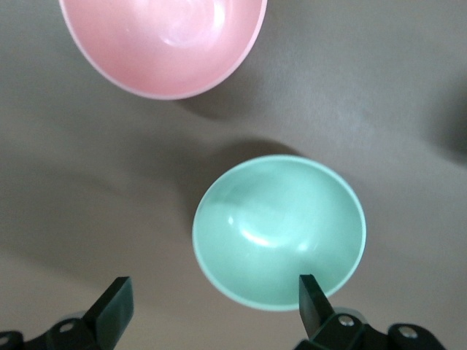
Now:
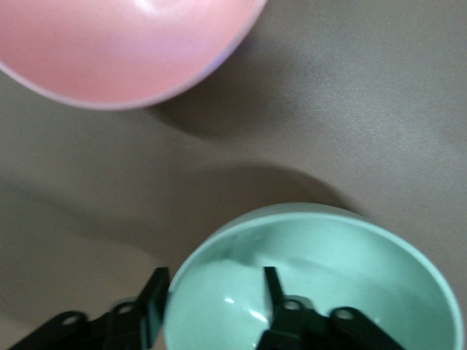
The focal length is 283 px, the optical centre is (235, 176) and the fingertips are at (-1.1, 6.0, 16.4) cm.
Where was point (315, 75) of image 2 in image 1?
[284, 79]
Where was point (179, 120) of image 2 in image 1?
[198, 109]
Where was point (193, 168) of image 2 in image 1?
[205, 139]
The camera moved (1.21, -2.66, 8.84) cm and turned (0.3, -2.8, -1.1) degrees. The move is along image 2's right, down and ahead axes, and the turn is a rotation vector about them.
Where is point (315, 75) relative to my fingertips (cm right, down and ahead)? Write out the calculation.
Match in image 1: (284, 79)
Lens distortion: small
Without the rotation = (284, 79) rotated by (-0.3, 2.8, 1.1) degrees = (300, 81)
Disparity in x = 300 - 315 = -15 px
Pixels from centre = 300 - 235 = 65 px
Depth = (focal length * move right - pixels from centre * move ahead) / disparity = (283 * 1.21 - 65 * 8.84) / (-15) = (342.43 - 574.6) / (-15) = -232.17 / (-15) = 15.5 cm
Right of the camera = (x - centre x) * depth / focal length = (315 - 235) * 15.5 / 283 = 4.4 cm
Down from the camera = (y - centre y) * depth / focal length = (75 - 176) * 15.5 / 283 = -5.5 cm
From the fingertips = (right, down, depth) - fingertips = (4.4, -5.5, 15.5) - (-1.1, 6.0, 16.4) = (5.5, -11.5, -0.9) cm
Would closing now pinch that exact spot? no
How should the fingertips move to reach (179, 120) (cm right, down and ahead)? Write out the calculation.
Match in image 1: (198, 109)
Lens distortion: small
Without the rotation = (198, 109) rotated by (-0.3, 2.8, 1.1) degrees = (213, 110)
Disparity in x = 213 - 179 = 34 px
Pixels from centre = 213 - 235 = -22 px
Depth = (focal length * move right - pixels from centre * move ahead) / disparity = (283 * 1.21 - (-22) * 8.84) / 34 = (342.43 - (-194.48)) / 34 = 536.91 / 34 = 15.8 cm
Right of the camera = (x - centre x) * depth / focal length = (179 - 235) * 15.8 / 283 = -3.1 cm
Down from the camera = (y - centre y) * depth / focal length = (120 - 176) * 15.8 / 283 = -3.1 cm
From the fingertips = (right, down, depth) - fingertips = (-3.1, -3.1, 15.8) - (-1.1, 6.0, 16.4) = (-2.0, -9.1, -0.6) cm
Would closing now pinch that exact spot? no
